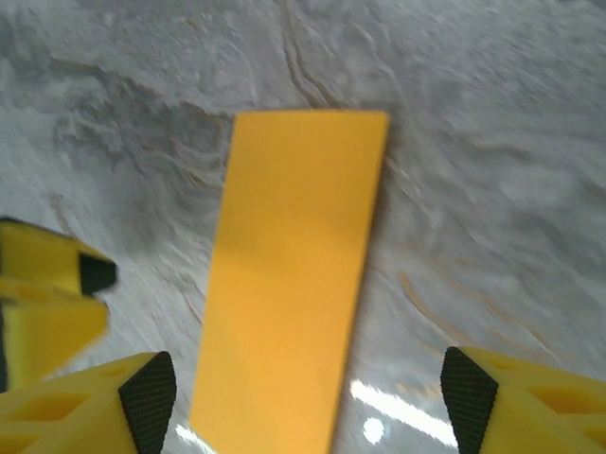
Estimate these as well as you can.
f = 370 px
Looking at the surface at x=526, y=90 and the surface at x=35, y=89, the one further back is the surface at x=35, y=89.
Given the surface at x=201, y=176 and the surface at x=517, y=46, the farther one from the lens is the surface at x=201, y=176.
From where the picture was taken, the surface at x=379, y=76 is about 167 millimetres away.
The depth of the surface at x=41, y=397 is 69 millimetres.
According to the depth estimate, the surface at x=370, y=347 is 167 millimetres from the camera.
